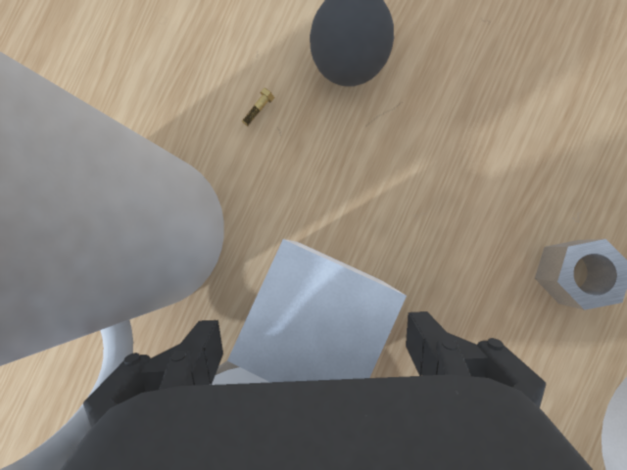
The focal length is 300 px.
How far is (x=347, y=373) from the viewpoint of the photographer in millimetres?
93

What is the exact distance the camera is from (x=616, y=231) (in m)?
0.13

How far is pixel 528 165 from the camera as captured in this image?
5.31 inches

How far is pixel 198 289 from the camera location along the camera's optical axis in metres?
0.14

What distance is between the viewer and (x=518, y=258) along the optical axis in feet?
0.44

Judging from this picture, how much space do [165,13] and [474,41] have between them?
0.15 m

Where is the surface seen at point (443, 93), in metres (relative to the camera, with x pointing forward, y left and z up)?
(0.138, -0.060, 0.066)

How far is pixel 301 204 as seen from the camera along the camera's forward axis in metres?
0.14

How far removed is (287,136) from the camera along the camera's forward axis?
0.463 ft

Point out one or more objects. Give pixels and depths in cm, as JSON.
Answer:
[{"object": "bolt", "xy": [258, 106], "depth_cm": 13.8}, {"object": "ball", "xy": [352, 40], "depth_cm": 11.0}, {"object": "block", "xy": [315, 319], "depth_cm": 9.4}, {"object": "nut", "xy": [599, 278], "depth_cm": 12.5}, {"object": "mug", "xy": [89, 232], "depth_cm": 6.2}]

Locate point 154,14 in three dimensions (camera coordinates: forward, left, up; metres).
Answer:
(0.147, 0.079, 0.109)

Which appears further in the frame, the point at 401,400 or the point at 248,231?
the point at 248,231

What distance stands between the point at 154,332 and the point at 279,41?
0.495ft

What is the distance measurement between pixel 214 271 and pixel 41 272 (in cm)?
8.7

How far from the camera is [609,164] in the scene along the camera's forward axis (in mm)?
133

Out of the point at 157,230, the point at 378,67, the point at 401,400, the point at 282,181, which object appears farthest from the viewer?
the point at 282,181

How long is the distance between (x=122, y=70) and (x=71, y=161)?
0.395 ft

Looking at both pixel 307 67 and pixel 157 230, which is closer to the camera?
pixel 157 230
